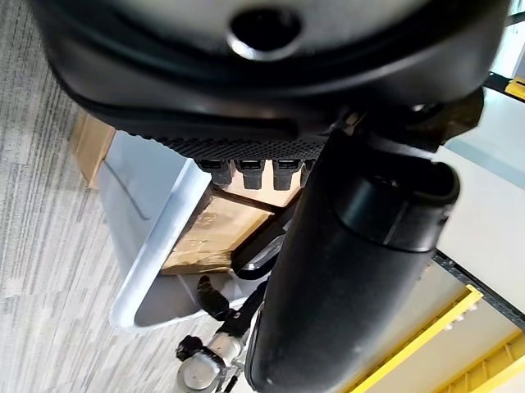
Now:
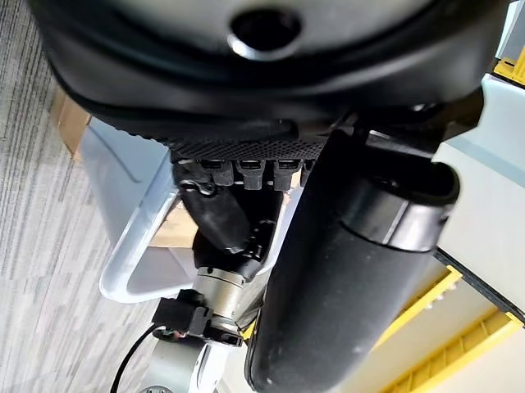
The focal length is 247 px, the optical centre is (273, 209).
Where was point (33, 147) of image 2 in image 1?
[53, 173]
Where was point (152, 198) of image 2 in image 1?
[154, 237]
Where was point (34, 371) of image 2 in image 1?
[50, 381]
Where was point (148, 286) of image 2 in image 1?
[151, 315]
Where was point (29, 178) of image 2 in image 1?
[49, 201]
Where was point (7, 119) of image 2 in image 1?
[30, 147]
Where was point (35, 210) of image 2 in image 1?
[55, 229]
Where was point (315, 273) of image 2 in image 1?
on the gripper
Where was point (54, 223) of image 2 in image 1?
[72, 242]
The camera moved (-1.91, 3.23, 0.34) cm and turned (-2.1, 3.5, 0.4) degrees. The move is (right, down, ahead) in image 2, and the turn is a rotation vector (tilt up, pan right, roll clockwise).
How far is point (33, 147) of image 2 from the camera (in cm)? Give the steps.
Same point in image 1: (53, 173)
Lens distortion: small
With the camera's turn undone = (53, 173) rotated by (2.1, -3.5, -0.4) degrees = (23, 163)
Shift in y = 163 − 147 = 16 px
Pixels from centre = 163 − 209 = -46 px
Depth = (focal length × move down − pixels from centre × move ahead) / shift = (247 × 3.23 − (-46) × 0.34) / 16 = (797.81 − (-15.64)) / 16 = 813.45 / 16 = 50.8 cm
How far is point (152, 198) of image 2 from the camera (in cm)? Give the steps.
Same point in image 1: (154, 237)
Lens distortion: small
With the camera's turn undone = (154, 237) rotated by (2.1, -3.5, -0.4) degrees = (135, 230)
Shift in y = 230 − 198 = 32 px
Pixels from centre = 230 − 209 = 21 px
Depth = (focal length × move down − pixels from centre × move ahead) / shift = (247 × 3.23 − 21 × 0.34) / 32 = (797.81 − 7.14) / 32 = 790.67 / 32 = 24.7 cm
